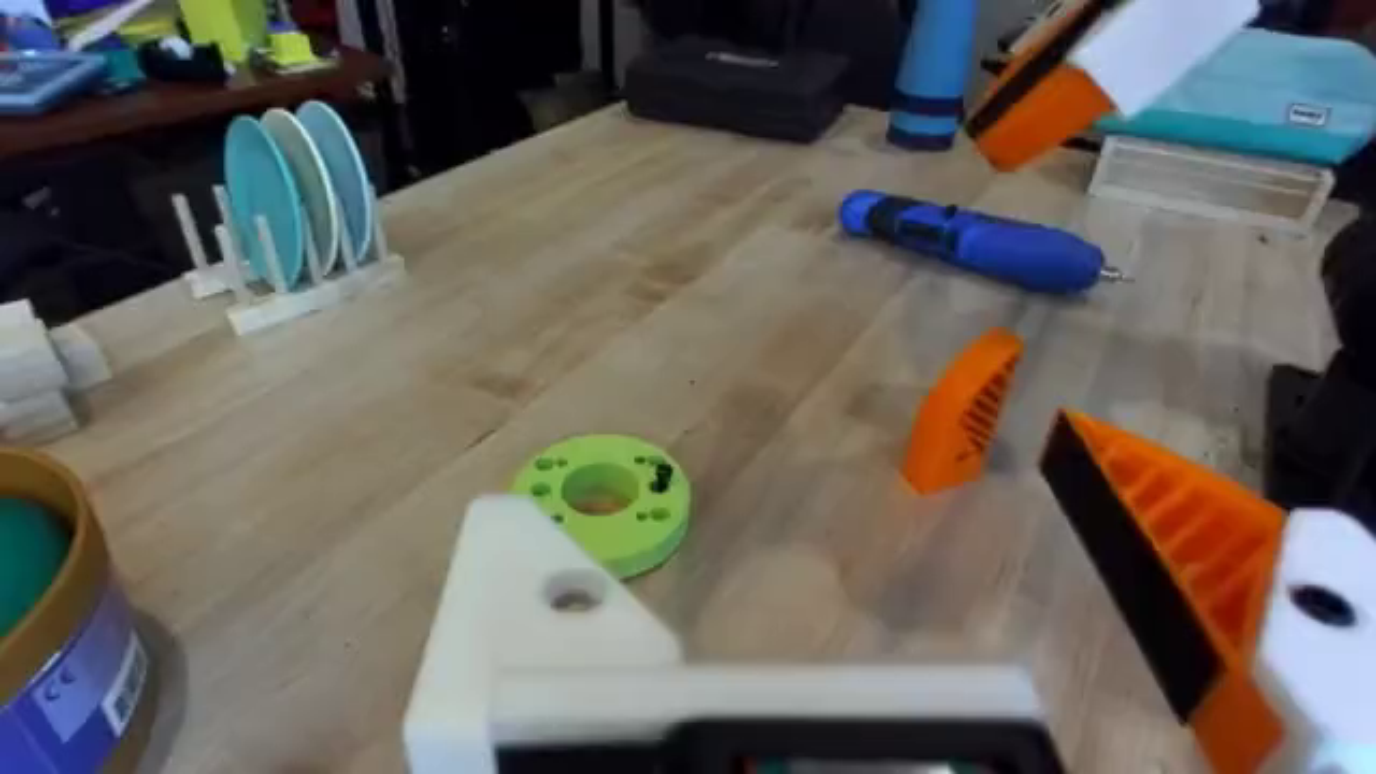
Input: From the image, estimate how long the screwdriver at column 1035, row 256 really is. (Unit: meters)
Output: My estimate is 0.238 meters.
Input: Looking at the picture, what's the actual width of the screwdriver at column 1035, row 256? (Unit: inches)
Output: Approximately 1.8 inches.
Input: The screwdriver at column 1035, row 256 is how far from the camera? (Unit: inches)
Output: Roughly 23.3 inches from the viewpoint.
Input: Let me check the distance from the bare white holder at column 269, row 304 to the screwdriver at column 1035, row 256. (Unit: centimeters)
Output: Around 55.4 centimeters.
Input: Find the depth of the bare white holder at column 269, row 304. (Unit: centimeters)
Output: The camera is 53.5 centimeters from the bare white holder at column 269, row 304.
